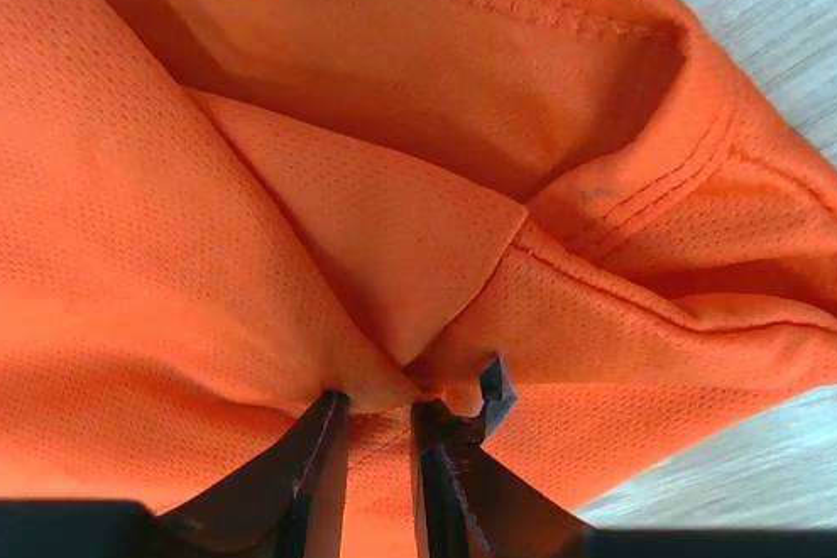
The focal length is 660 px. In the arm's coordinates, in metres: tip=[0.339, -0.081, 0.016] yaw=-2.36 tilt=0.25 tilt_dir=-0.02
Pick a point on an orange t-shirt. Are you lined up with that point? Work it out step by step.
Orange t-shirt: pixel (168, 195)
Where the gripper would land: (377, 405)
Offset right in the image: about -0.036 m
Offset up in the image: about 0.053 m
Image right, in the arm's axes = (cos(yaw), sin(yaw)) = (cos(-2.36), sin(-2.36)) = (-0.710, -0.704)
Image up, in the arm's axes = (-sin(yaw), cos(yaw)) = (0.704, -0.710)
Move = offset right * image right + offset up * image up = -0.036 * (-0.710, -0.704) + 0.053 * (0.704, -0.710) = (0.063, -0.012) m
New position = tip + move = (0.339, -0.081) + (0.063, -0.012) = (0.402, -0.093) m
Length of the move = sqrt(0.063^2 + (-0.012)^2) = 0.064 m
Lined up (within 0.02 m)? 0.064 >= 0.02, so no
